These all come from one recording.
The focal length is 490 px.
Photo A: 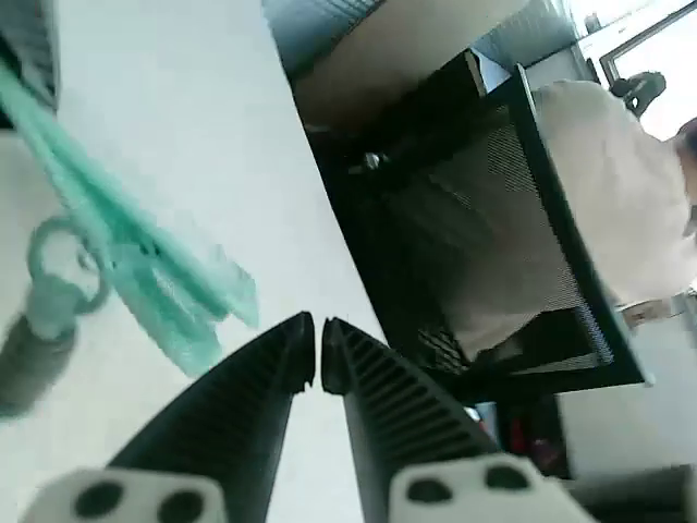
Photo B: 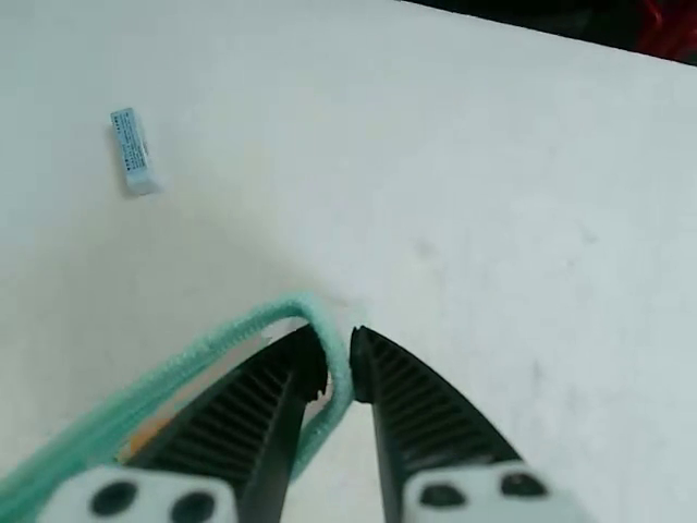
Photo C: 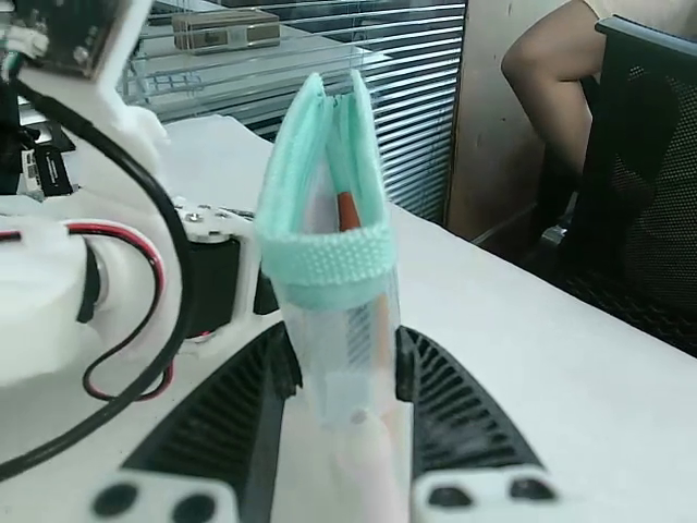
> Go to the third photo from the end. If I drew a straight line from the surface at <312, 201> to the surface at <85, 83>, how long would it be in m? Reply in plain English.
The actual distance between the surface at <312, 201> and the surface at <85, 83> is close to 0.232 metres.
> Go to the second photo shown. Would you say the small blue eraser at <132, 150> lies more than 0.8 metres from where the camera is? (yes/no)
no
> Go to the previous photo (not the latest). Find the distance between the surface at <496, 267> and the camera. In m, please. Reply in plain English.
As far as I can tell, the surface at <496, 267> is 0.329 metres from the camera.
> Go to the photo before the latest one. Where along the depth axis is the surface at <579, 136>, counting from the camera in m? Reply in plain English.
The distance from the camera to the surface at <579, 136> is 0.351 metres.
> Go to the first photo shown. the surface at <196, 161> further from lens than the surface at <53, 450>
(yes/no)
yes
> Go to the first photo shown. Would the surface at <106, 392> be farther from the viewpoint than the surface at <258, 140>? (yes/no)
no
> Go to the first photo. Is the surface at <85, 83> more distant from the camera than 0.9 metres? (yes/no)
no
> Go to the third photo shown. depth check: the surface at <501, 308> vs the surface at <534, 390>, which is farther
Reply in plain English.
Checking the surface at <501, 308> against the surface at <534, 390>, the farther from the camera turns out to be the surface at <501, 308>.
